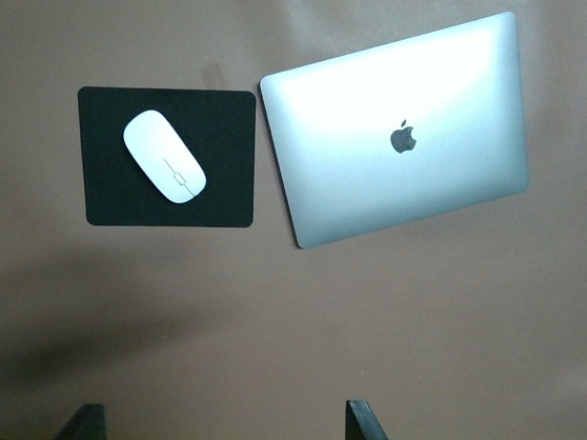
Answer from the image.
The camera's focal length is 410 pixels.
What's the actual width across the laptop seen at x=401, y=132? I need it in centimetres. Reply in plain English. Width-wise, the laptop seen at x=401, y=132 comes in at 20.8 centimetres.
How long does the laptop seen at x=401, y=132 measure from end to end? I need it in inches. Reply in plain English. Measured along its longest side, the laptop seen at x=401, y=132 is about 11.9 inches.
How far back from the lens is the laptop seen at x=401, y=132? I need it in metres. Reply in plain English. The range from the camera to the laptop seen at x=401, y=132 is 0.487 metres.
